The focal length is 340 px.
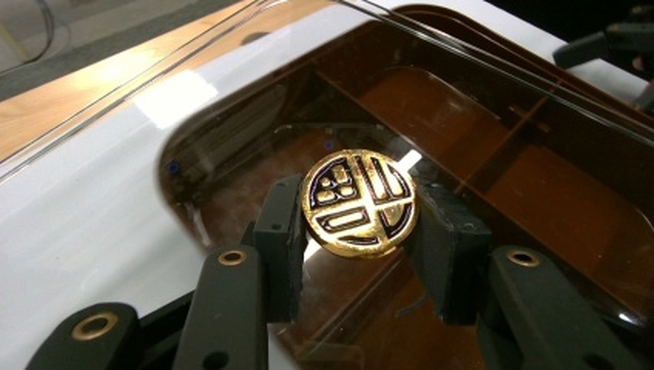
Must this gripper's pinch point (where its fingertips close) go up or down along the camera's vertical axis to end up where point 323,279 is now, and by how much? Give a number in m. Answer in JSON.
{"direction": "down", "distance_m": 0.050}

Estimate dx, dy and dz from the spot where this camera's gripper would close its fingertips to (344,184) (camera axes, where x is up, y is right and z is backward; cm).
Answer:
(0.8, -0.5, 2.7)

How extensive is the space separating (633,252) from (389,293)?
17.1 centimetres

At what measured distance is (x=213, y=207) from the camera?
0.713 feet

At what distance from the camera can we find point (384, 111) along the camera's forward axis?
0.908 ft

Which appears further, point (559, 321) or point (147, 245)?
point (147, 245)

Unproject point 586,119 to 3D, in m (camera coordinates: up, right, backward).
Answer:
(0.047, 0.186, -0.237)

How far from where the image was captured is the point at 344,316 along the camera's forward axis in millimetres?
194

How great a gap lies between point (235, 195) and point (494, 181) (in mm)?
187

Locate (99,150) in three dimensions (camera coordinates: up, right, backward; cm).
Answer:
(2.6, -16.9, -24.6)

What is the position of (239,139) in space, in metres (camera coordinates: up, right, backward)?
(0.031, -0.059, -0.225)

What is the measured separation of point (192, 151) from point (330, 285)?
115 mm

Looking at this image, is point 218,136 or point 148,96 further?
point 148,96

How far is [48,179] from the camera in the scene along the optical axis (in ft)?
0.75

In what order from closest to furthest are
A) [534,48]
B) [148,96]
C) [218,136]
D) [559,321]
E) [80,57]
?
1. [559,321]
2. [218,136]
3. [148,96]
4. [534,48]
5. [80,57]

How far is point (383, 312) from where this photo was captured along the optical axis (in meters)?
0.20

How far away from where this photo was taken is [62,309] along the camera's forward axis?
0.19 meters

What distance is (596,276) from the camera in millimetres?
213

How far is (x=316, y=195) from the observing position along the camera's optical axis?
85 millimetres

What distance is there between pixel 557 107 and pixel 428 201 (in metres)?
0.23

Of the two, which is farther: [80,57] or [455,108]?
[80,57]

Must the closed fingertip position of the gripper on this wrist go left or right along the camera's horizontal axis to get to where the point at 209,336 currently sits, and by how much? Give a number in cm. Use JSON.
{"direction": "left", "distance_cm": 2.7}

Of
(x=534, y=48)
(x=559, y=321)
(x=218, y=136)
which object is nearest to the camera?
(x=559, y=321)

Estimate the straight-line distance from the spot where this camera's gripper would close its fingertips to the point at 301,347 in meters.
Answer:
0.11

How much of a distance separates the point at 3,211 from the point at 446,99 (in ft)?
1.10

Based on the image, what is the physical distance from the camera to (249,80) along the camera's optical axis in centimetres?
30.4

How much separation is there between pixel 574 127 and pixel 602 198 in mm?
57
